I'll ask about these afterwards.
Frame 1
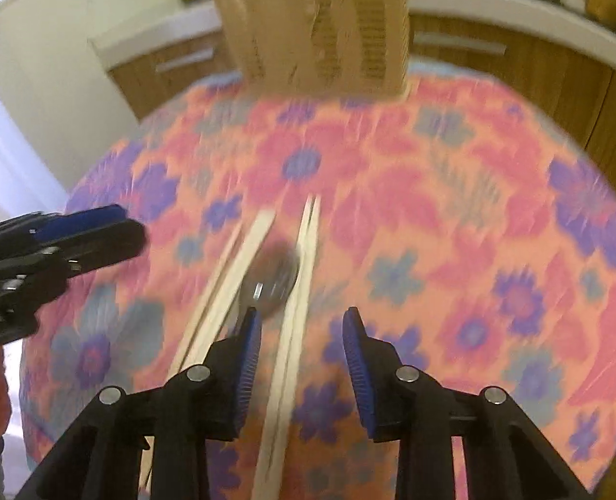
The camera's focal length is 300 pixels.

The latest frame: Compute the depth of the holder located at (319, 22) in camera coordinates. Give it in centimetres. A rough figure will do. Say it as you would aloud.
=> twenty centimetres
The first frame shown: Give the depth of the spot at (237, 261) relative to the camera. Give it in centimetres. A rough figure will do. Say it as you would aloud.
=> nineteen centimetres
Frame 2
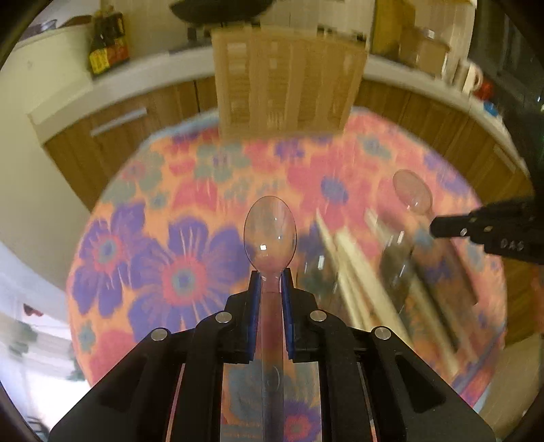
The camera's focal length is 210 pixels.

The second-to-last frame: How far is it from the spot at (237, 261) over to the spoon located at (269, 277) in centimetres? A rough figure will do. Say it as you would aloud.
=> three centimetres
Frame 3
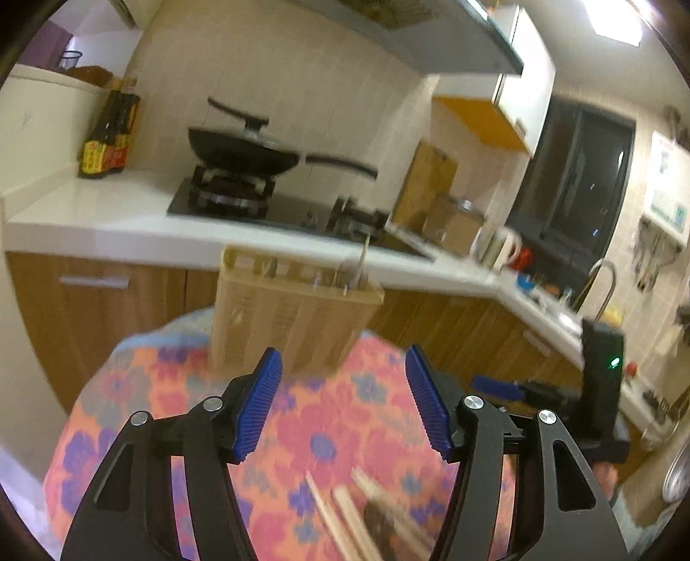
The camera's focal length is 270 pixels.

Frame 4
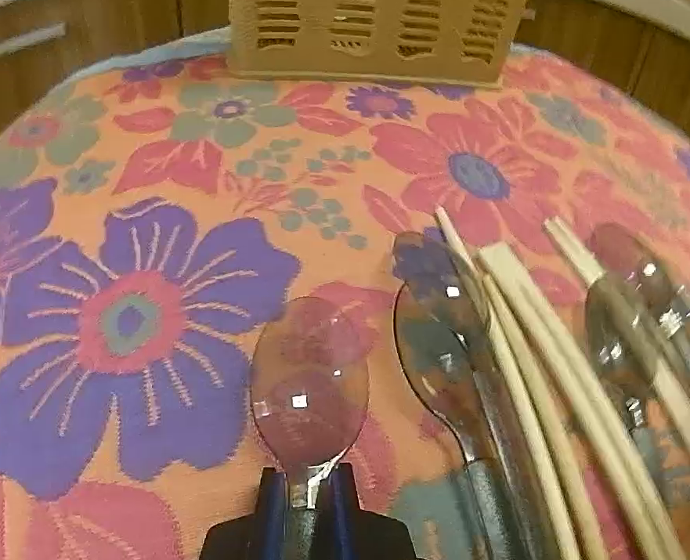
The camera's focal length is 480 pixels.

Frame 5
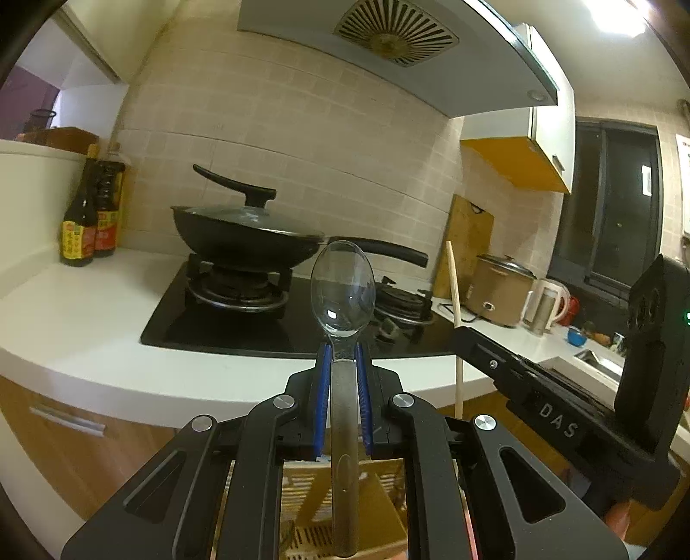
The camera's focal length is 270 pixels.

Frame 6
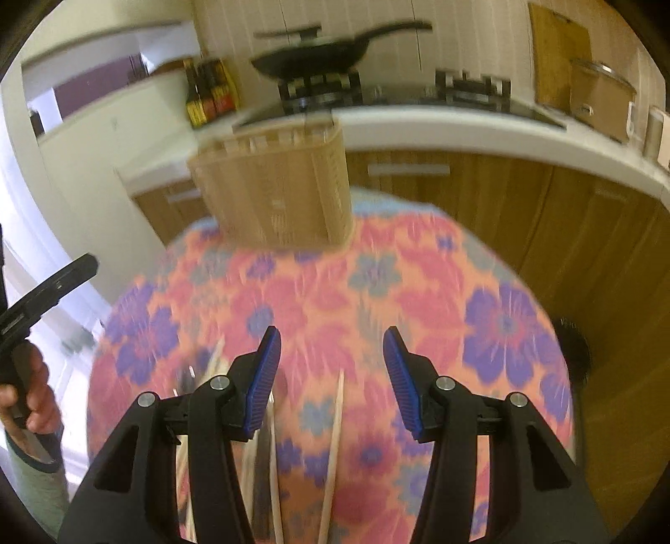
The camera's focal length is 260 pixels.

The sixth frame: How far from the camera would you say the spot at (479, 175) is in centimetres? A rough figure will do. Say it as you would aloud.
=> thirty-eight centimetres
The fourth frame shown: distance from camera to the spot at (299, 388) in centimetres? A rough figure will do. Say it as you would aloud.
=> thirteen centimetres
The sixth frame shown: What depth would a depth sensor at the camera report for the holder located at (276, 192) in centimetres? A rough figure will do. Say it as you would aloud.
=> twenty-six centimetres
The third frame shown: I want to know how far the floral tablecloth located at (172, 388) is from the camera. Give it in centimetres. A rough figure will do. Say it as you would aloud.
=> twenty-four centimetres
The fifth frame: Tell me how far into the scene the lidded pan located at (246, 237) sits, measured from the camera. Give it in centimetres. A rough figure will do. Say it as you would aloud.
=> thirty-eight centimetres
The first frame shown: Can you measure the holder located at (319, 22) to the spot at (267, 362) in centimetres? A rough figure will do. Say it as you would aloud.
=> twenty-seven centimetres
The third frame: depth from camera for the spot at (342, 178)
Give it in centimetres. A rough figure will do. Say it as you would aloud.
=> one hundred five centimetres
